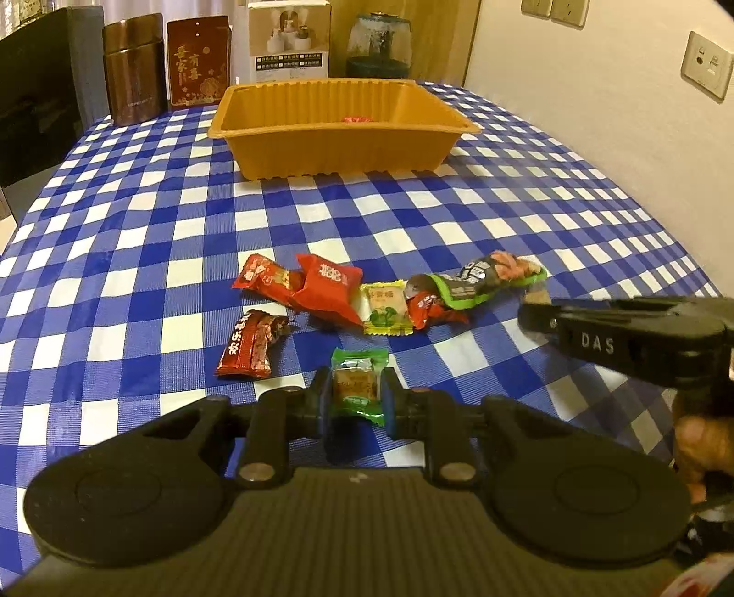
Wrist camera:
Q1. When you look at this photo, can you tell me which of the two, pixel (285, 511) or pixel (647, 265), is positioned farther away from the camera that took it?
A1. pixel (647, 265)

Q2. Please verify whether the lens is less than 1300 millimetres from pixel (567, 148). True or false?
A2. true

Q3. Pixel (489, 383) and pixel (647, 265): distance?
A3. ~299 millimetres

Q4. Say which is nearer to the lens: pixel (170, 261) or pixel (489, 383).
A4. pixel (489, 383)

Q5. Find the real distance, not the image one, between pixel (567, 148) and pixel (359, 428).
A5. ~653 millimetres

Q6. Which object, pixel (359, 428) or pixel (587, 204), has more distance to the camera?
A6. pixel (587, 204)

Q7. I need the actual distance from pixel (285, 511) to pixel (587, 204), not the on-screen one.
A7. ~490 millimetres

